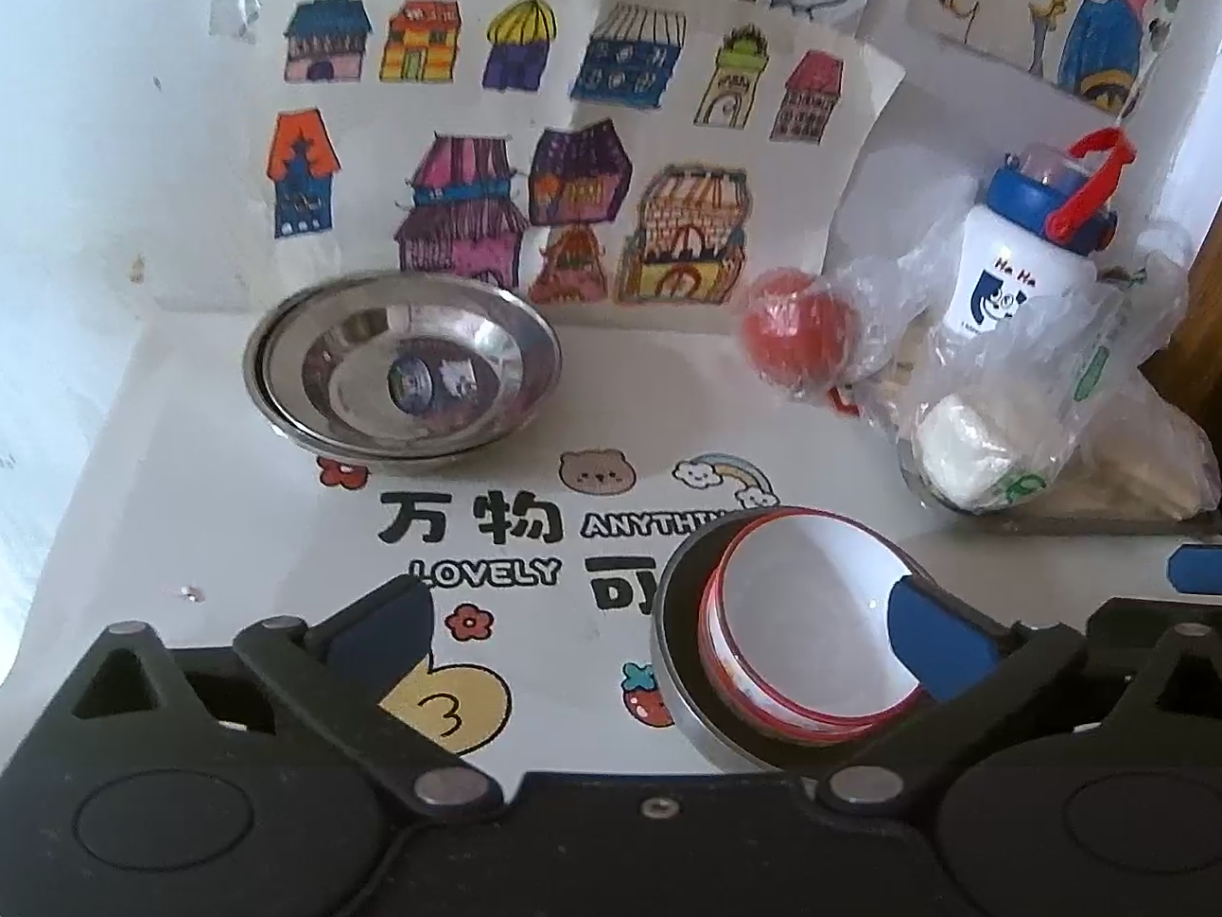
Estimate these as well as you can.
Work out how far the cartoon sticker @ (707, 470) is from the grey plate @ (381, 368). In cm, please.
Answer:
~18.7cm
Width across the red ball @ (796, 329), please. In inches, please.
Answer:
Probably around 2.8in.
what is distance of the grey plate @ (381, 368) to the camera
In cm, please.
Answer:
Roughly 36.7cm from the viewpoint.
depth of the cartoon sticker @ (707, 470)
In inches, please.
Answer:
About 15.0in.
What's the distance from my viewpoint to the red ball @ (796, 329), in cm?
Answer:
Close to 41.9cm.
